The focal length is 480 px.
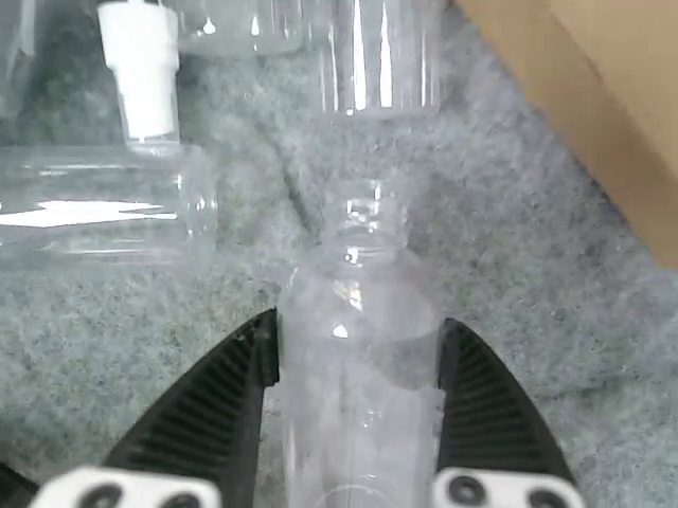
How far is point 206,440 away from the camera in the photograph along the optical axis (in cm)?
8.9

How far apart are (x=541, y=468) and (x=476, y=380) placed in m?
0.028

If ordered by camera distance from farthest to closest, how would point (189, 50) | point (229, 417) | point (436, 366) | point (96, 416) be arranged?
1. point (96, 416)
2. point (189, 50)
3. point (436, 366)
4. point (229, 417)

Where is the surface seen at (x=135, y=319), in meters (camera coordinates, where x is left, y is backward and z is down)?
(0.086, -0.193, 0.026)

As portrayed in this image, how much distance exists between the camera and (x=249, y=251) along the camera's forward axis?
18.9 centimetres

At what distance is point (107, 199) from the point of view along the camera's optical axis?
17.9 centimetres

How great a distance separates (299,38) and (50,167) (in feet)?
0.331

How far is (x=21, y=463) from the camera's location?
0.680 feet

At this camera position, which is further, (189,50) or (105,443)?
(105,443)

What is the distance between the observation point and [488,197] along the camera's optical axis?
0.623ft

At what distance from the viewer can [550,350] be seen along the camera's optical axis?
8.25 inches

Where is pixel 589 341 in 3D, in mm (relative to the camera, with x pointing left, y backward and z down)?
(-105, -209, 38)

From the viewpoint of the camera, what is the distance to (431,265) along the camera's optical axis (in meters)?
0.196

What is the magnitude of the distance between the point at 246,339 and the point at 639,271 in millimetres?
171

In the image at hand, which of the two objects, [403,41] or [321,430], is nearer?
[321,430]

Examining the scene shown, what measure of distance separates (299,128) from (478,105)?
0.068m

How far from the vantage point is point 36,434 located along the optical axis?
0.204 meters

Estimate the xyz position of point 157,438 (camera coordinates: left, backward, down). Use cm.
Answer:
(3.4, -8.6, 3.3)

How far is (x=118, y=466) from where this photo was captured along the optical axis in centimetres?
7.8

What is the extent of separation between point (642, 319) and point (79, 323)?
0.775ft

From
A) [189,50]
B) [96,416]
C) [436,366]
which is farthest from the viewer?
[96,416]

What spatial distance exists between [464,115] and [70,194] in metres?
0.149

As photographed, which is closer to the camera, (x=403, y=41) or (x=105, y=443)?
(x=403, y=41)
